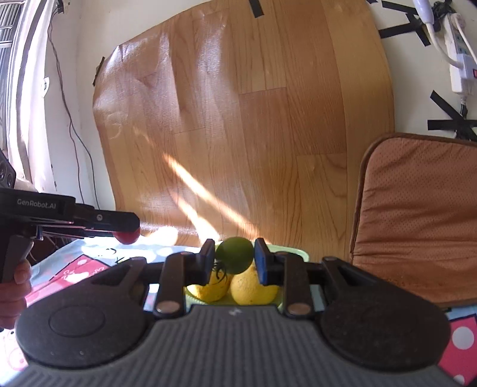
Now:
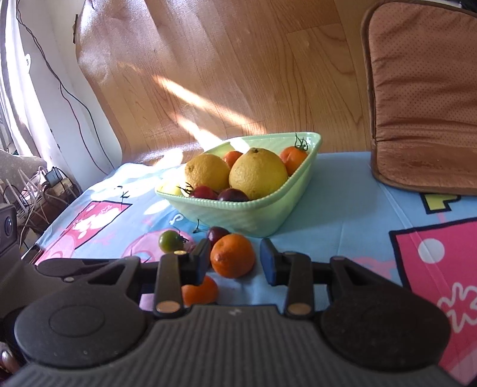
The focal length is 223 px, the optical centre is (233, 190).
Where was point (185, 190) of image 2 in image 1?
hidden
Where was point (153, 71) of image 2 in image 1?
[165, 150]
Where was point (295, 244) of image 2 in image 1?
hidden
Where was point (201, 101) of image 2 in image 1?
[205, 194]
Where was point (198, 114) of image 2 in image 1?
[199, 203]
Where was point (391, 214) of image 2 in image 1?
hidden
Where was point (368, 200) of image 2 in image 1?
hidden
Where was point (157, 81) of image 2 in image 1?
[168, 160]
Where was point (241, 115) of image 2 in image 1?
[240, 214]
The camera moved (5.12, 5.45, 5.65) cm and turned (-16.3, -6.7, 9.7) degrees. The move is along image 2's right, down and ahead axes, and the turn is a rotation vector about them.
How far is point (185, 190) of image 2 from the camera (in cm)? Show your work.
Same point in image 1: hidden, so can't triangulate
Depth by eye ≈ 26.1 cm
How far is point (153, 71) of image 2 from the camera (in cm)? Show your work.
Same point in image 1: (165, 150)
Lens distortion: too large to triangulate
Depth by eye ≈ 43.0 cm
